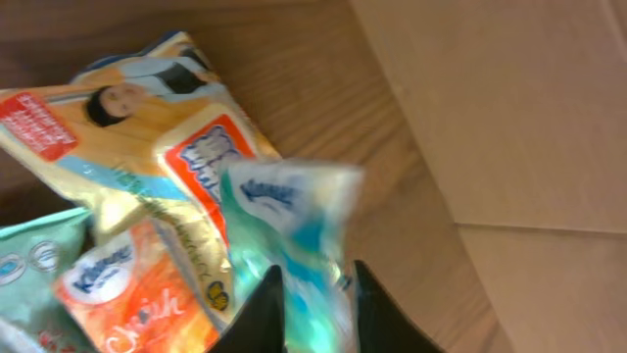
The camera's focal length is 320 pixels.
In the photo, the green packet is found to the left of the gripper.
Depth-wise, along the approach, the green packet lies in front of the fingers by 4.8 cm.
